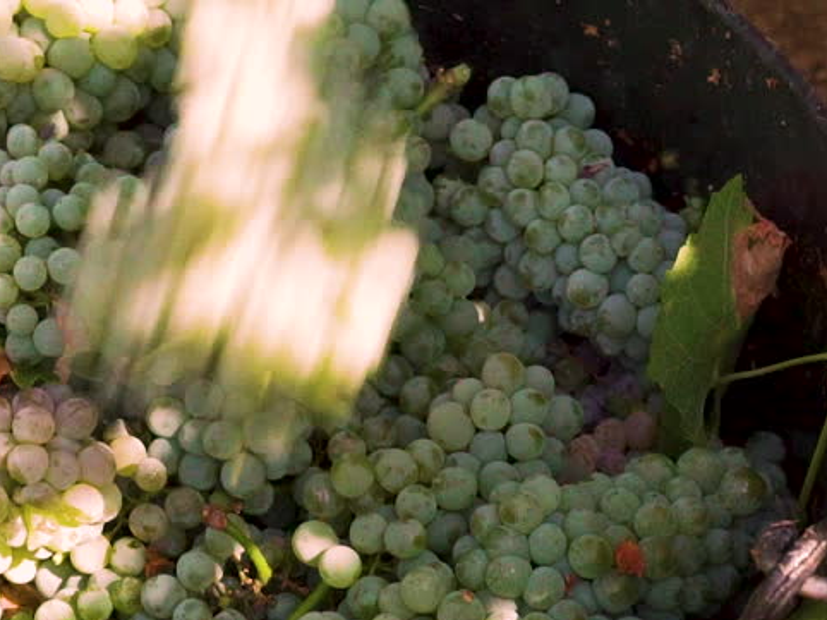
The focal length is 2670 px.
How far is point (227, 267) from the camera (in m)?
0.92
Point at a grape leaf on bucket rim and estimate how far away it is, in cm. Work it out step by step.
Position in the image: (709, 310)
Edge pixels: (664, 450), (740, 176)
Span in pixels = sqrt((740 - 664)^2 + (450 - 176)^2) = 284 px
Real span: about 10.0 cm
Distance = focal length * real span / span in pixels = 2670 * 10.0 / 284 = 94.0 cm
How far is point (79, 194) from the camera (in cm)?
94.3
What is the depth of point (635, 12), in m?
1.00
